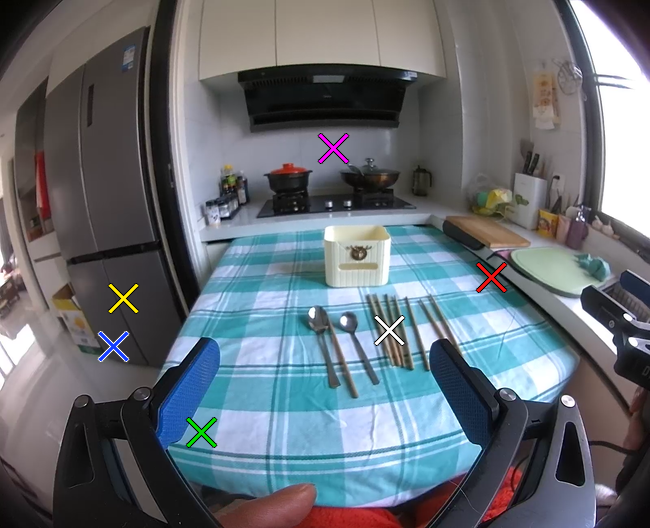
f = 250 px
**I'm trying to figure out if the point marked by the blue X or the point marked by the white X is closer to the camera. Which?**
the point marked by the white X

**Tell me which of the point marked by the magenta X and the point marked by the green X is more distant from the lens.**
the point marked by the magenta X

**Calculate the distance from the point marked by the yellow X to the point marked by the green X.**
116 cm

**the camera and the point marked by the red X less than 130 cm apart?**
yes

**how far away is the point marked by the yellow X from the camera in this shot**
102 cm

